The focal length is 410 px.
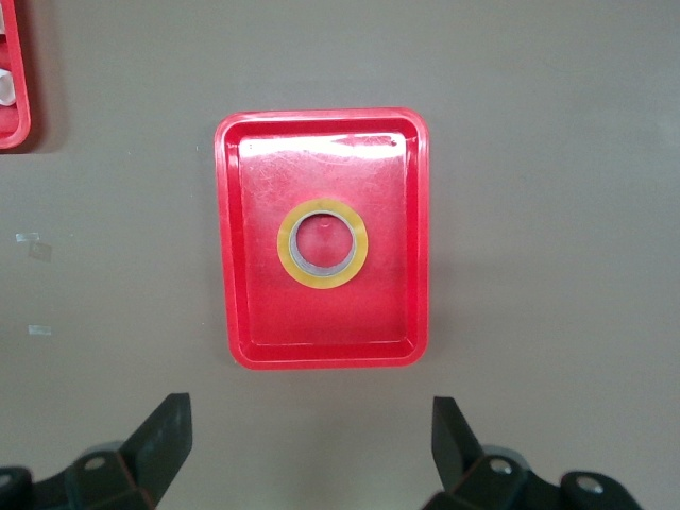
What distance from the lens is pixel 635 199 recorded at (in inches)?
21.54

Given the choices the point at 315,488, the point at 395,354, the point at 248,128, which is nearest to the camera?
the point at 248,128

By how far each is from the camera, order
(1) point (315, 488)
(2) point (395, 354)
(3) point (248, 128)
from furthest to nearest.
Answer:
1. (1) point (315, 488)
2. (2) point (395, 354)
3. (3) point (248, 128)

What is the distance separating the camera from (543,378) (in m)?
0.587

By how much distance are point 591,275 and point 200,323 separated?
54.6 cm

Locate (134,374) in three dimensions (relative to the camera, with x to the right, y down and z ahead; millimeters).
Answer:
(-298, 169, 584)

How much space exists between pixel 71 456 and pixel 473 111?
75.2cm

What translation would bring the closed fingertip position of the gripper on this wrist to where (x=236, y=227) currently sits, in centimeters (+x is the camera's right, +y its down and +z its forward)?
(-12.7, -9.7, 37.1)

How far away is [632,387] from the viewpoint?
0.589m

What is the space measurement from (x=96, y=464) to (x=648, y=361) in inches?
27.56

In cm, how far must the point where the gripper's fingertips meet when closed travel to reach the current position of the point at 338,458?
50.2

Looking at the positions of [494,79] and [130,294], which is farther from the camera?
[130,294]

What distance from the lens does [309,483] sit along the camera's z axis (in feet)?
2.007

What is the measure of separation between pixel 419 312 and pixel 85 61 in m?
0.538

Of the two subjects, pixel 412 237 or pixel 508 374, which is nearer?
pixel 412 237

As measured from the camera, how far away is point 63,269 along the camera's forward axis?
0.560m

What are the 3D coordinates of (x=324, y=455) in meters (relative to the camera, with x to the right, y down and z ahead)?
(-0.027, 0.293, 0.604)

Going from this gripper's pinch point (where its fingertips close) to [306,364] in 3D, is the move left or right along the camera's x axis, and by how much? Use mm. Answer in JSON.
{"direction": "left", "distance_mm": 38}

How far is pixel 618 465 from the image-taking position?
1.997ft

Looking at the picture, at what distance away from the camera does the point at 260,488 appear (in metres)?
0.613

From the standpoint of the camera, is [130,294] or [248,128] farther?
[130,294]

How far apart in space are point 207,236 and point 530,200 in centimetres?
43.6

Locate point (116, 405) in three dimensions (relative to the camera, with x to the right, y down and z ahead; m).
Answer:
(-0.328, 0.216, 0.591)

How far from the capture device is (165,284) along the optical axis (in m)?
0.564

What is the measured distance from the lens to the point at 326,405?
23.31 inches

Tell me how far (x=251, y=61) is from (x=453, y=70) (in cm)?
25.7

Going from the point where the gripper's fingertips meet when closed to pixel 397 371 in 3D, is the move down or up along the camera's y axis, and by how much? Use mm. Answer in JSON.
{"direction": "down", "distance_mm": 103}
